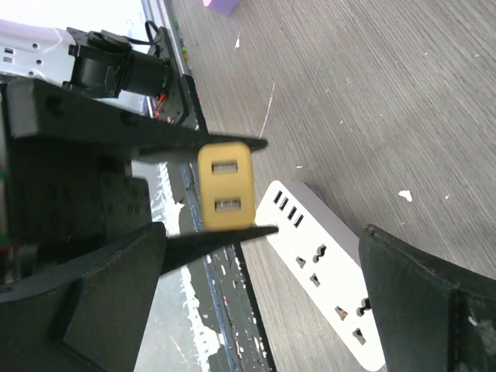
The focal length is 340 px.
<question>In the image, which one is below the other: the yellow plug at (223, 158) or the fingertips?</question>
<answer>the fingertips</answer>
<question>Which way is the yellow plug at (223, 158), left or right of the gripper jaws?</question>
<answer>left</answer>
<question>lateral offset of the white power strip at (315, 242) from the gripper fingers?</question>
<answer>right by 4.0 cm</answer>
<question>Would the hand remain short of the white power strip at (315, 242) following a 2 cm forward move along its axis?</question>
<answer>yes</answer>
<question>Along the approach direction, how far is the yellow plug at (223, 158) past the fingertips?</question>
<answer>3.2 cm</answer>
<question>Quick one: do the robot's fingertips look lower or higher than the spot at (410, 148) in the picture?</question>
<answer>lower</answer>
